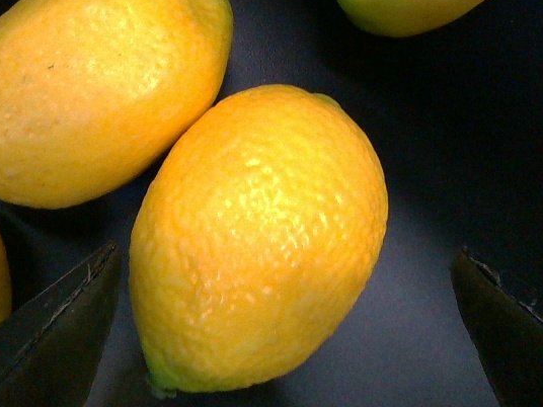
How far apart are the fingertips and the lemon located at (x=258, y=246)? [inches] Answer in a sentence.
Measured at the fingertips, my distance to the lemon located at (x=258, y=246) is 0.8 inches.

